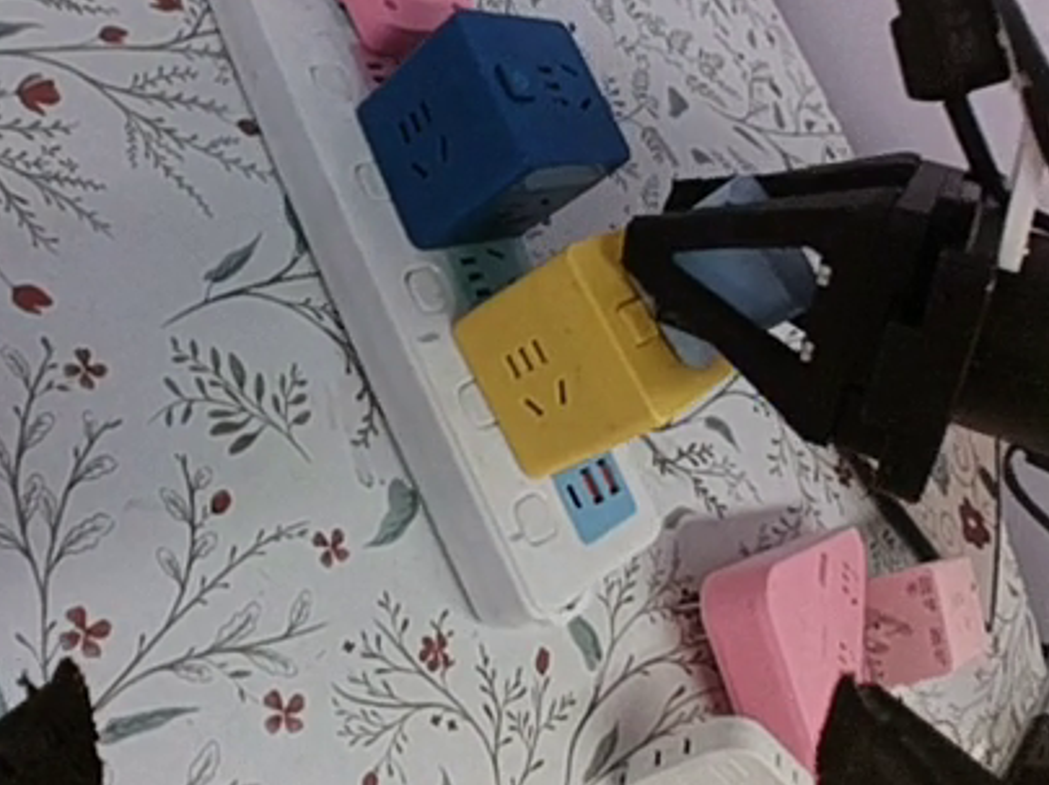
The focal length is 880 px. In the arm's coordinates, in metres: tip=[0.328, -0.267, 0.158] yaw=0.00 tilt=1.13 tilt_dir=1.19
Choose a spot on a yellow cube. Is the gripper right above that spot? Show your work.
Yellow cube: pixel (571, 358)
Going straight down, the gripper lands at: (98, 740)
Error right in the picture ~ 0.108 m
Error up in the picture ~ 0.119 m
Picture right, in the arm's axes = (cos(yaw), sin(yaw)) = (cos(0.00), sin(0.00)) = (1.000, 0.000)
Picture up, in the arm's axes = (-sin(yaw), cos(yaw)) = (0.000, 1.000)
Move = error right * picture right + error up * picture up = 0.108 * (1.000, 0.000) + 0.119 * (0.000, 1.000) = (0.108, 0.119) m
New position = tip + move = (0.328, -0.267) + (0.108, 0.119) = (0.436, -0.148) m
Distance to move = sqrt(0.108**2 + 0.119**2) = 0.161 m
Lined up (within 0.02 m)? 0.161 >= 0.02, so no
